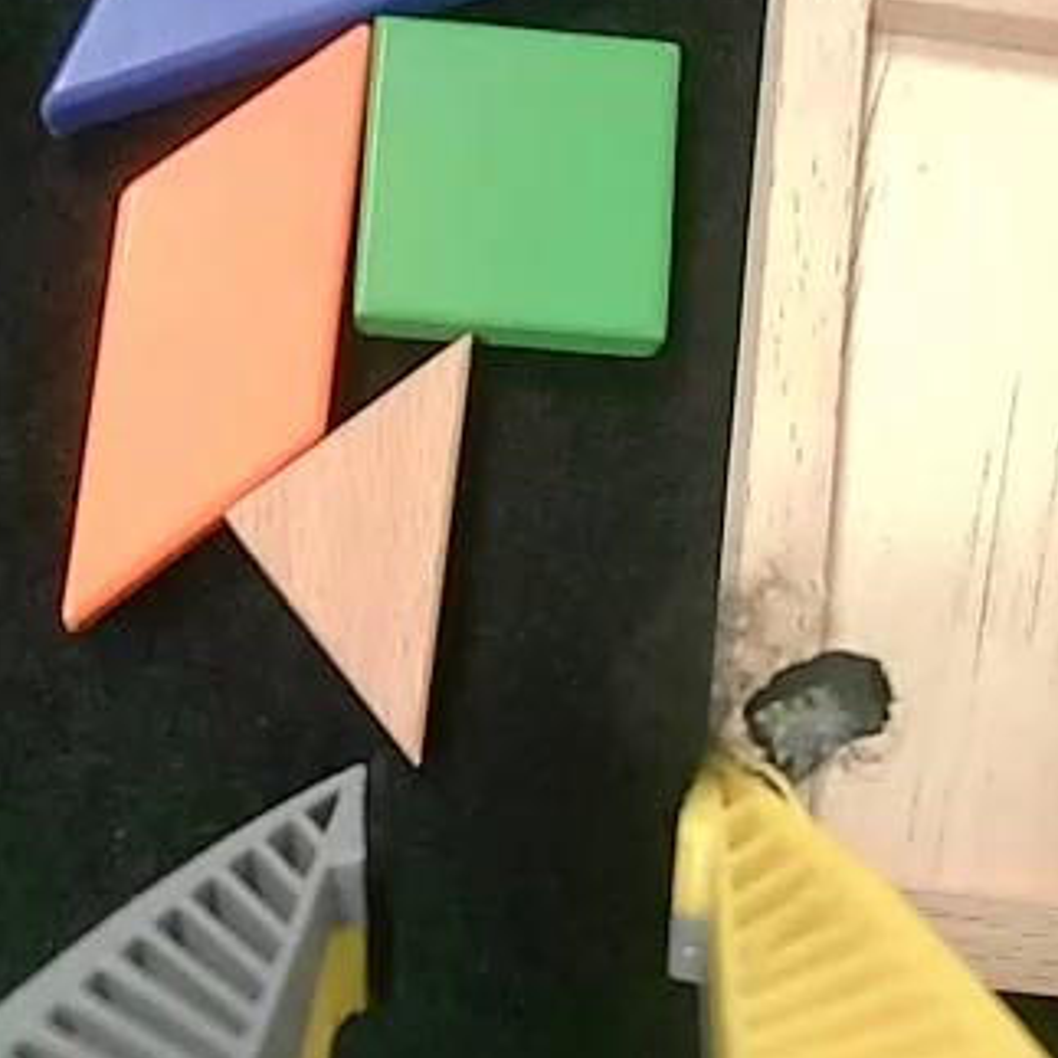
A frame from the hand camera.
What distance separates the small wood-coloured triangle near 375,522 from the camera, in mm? approximately 160 mm
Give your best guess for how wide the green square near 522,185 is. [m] approximately 0.035 m
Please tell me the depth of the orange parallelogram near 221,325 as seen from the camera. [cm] approximately 16.2 cm
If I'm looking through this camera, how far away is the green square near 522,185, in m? approximately 0.165 m
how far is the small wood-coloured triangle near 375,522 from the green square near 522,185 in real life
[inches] approximately 1.6 in
